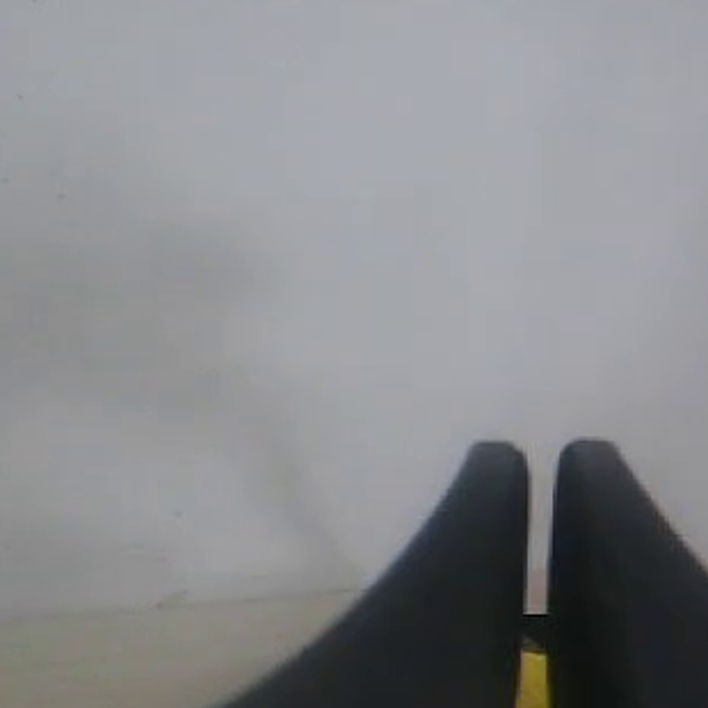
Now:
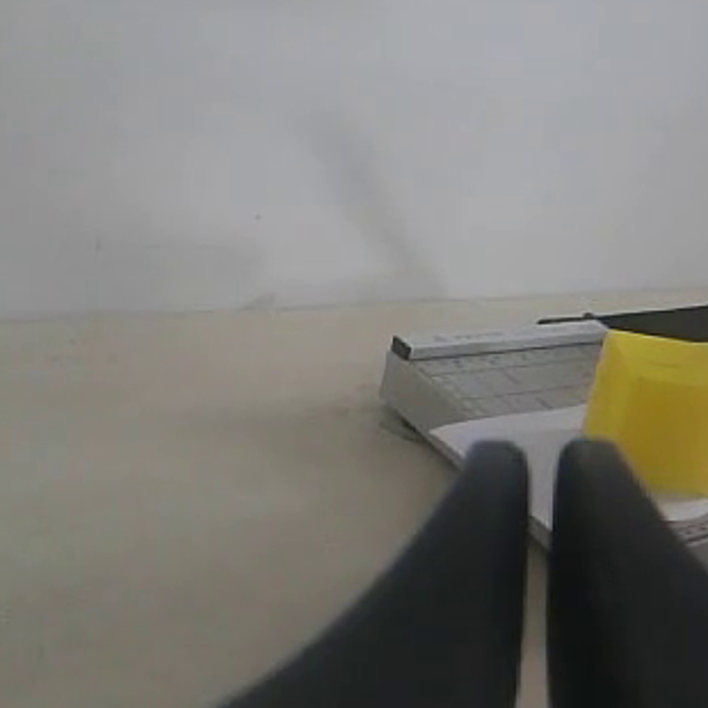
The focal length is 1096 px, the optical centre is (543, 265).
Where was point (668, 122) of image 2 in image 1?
[587, 408]
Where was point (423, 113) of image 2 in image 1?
[350, 407]
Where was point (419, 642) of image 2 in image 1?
on the gripper
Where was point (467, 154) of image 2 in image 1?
[390, 444]
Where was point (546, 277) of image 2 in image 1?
hidden
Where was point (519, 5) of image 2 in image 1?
[446, 307]
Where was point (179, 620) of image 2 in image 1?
out of view
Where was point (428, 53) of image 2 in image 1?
[357, 353]
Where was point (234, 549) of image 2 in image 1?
out of view
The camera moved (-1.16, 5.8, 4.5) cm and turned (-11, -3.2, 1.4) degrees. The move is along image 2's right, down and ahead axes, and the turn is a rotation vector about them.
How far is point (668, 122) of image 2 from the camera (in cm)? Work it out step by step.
Match in image 1: (587, 408)
Lens distortion: small
Without the rotation = (587, 408) rotated by (11, 3.2, -1.4) degrees = (649, 195)
Shift in y = 195 - 122 = 73 px
Pixels from centre = 195 - 265 = -70 px
Depth = (focal length × move down - pixels from centre × move ahead) / shift = (1096 × 5.8 - (-70) × 4.5) / 73 = (6356.8 - (-315)) / 73 = 6671.8 / 73 = 91.4 cm
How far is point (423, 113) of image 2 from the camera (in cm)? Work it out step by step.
Match in image 1: (350, 407)
Lens distortion: small
Without the rotation = (350, 407) rotated by (11, 3.2, -1.4) degrees = (415, 199)
Shift in y = 199 - 113 = 86 px
Pixels from centre = 199 - 265 = -66 px
Depth = (focal length × move down - pixels from centre × move ahead) / shift = (1096 × 5.8 - (-66) × 4.5) / 86 = (6356.8 - (-297)) / 86 = 6653.8 / 86 = 77.4 cm
